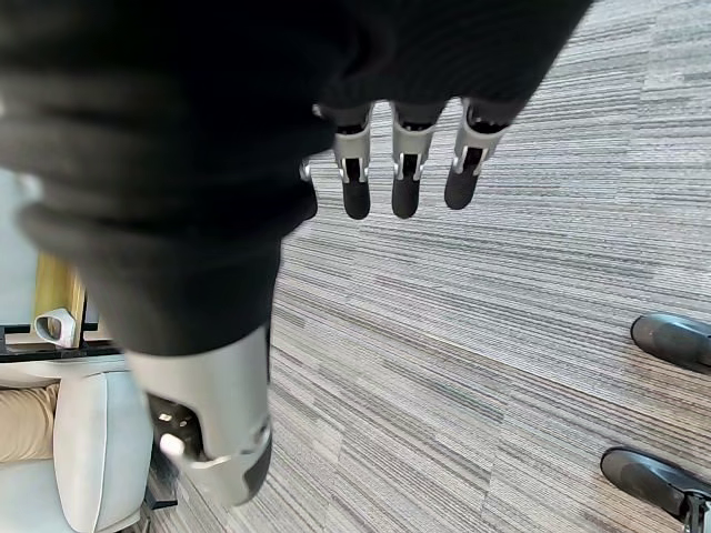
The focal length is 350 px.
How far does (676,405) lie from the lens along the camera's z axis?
45.7 cm

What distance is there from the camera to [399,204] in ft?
0.565

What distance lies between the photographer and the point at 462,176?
0.146 meters

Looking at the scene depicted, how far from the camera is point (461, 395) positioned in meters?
0.657

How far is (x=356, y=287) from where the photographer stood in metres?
0.854

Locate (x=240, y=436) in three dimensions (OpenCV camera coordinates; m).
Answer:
(-0.021, 0.033, 0.073)

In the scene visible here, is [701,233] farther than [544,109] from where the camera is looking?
No

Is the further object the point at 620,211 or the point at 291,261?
the point at 291,261

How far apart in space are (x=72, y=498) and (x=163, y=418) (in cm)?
161.2

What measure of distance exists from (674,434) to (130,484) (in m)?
1.565

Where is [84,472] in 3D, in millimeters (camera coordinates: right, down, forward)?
(-862, 649, 1170)

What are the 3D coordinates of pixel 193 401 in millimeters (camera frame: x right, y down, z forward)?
(-27, 22, 64)

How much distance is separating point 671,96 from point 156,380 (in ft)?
2.309

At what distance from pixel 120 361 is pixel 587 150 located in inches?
57.82

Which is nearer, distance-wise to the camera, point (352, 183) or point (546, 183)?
point (352, 183)

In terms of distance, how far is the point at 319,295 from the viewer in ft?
3.091

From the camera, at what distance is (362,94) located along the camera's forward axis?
0.069 meters

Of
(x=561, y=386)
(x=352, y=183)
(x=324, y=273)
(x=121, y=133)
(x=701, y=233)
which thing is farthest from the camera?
(x=324, y=273)

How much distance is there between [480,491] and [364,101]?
73.1 centimetres

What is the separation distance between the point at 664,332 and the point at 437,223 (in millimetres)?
391

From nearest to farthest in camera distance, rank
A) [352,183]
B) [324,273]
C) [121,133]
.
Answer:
1. [121,133]
2. [352,183]
3. [324,273]

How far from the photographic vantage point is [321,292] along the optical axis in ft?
3.070

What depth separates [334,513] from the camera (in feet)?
2.816
